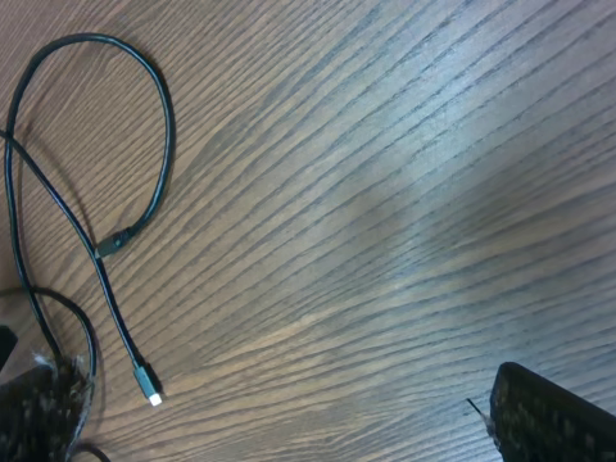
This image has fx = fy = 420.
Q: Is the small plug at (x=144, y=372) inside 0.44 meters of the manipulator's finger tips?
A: yes
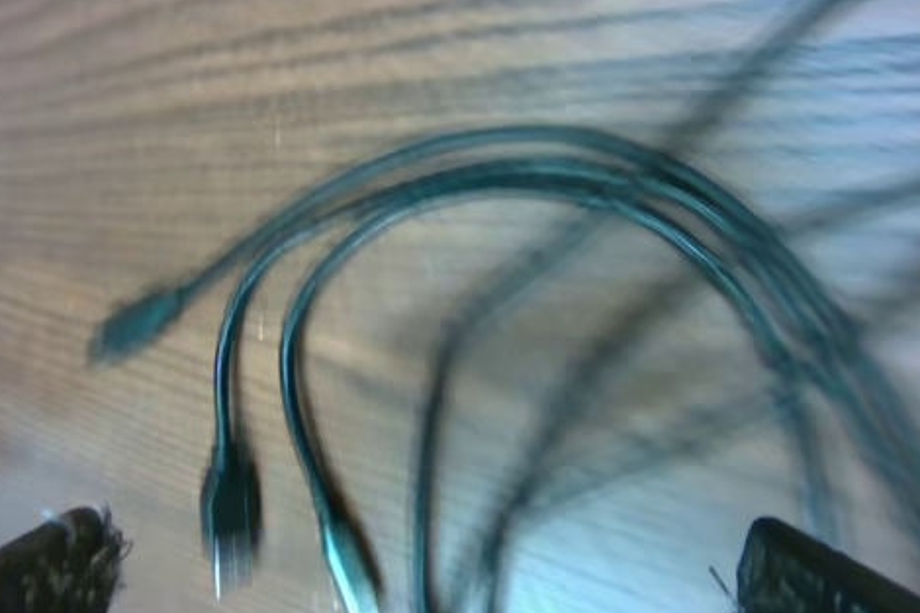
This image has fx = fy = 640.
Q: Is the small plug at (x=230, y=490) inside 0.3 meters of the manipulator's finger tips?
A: yes
